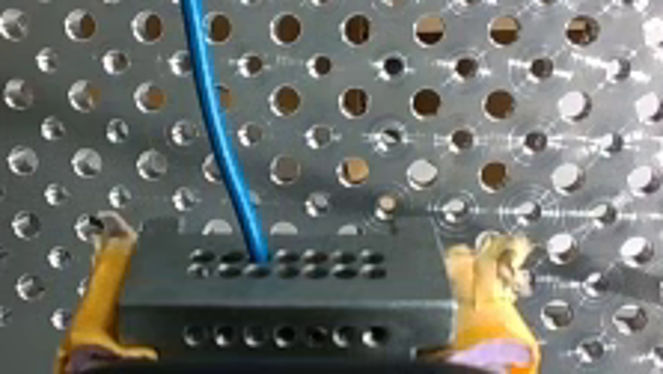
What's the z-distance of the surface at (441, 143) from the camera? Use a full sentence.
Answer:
Along the camera's viewing axis, the surface at (441, 143) is 0.265 metres out.
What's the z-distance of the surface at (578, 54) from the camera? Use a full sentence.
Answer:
Along the camera's viewing axis, the surface at (578, 54) is 0.262 metres out.
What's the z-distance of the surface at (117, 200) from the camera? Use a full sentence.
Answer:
Along the camera's viewing axis, the surface at (117, 200) is 0.272 metres out.
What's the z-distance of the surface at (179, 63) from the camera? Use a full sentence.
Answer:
Along the camera's viewing axis, the surface at (179, 63) is 0.265 metres out.
